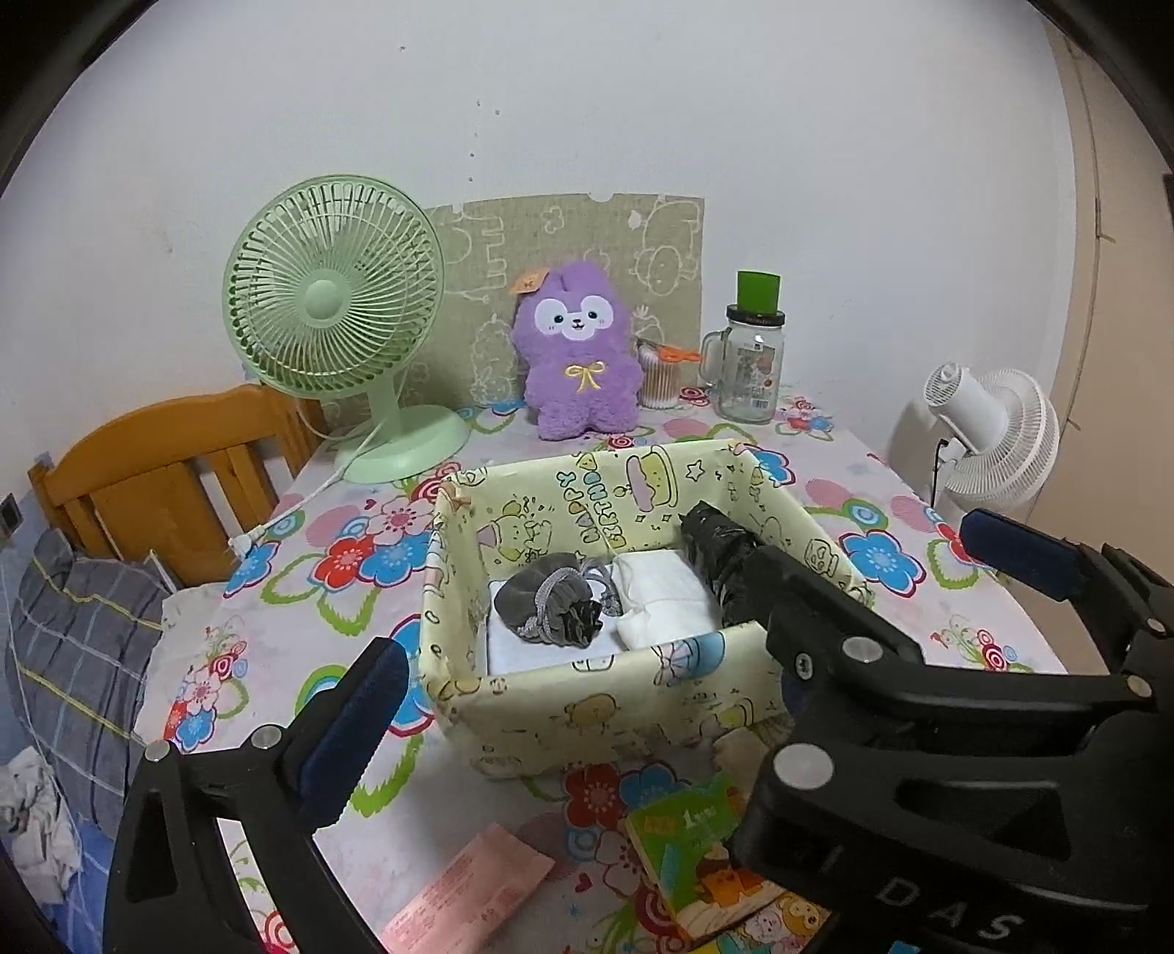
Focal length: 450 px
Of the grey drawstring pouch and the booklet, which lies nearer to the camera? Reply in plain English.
Between the grey drawstring pouch and the booklet, the one that comes first in depth is the booklet.
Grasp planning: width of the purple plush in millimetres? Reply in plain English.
The estimated width of the purple plush is 135 mm.
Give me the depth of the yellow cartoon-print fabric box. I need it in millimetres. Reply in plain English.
The range from the camera to the yellow cartoon-print fabric box is 154 mm.
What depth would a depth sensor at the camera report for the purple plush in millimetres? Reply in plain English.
The depth of the purple plush is 475 mm.
